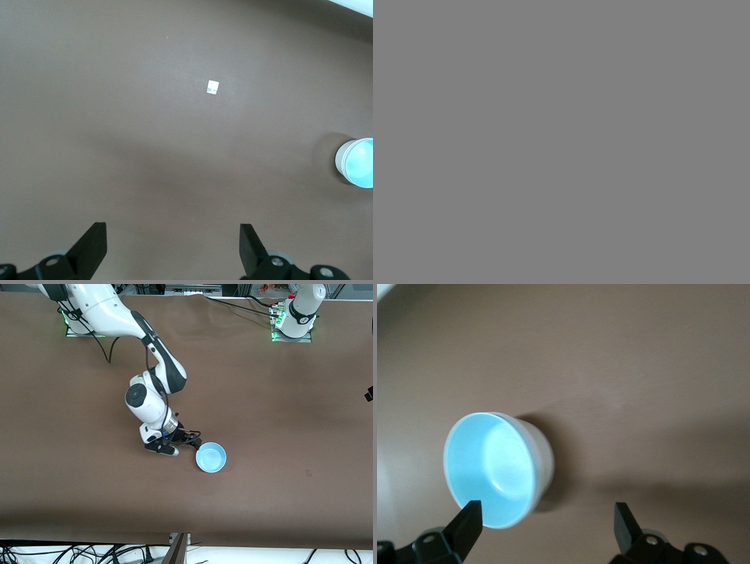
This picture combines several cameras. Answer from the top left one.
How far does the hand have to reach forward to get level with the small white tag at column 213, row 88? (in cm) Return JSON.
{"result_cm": 40.8}
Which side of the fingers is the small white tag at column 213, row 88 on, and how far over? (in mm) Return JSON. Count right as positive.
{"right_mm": 72}
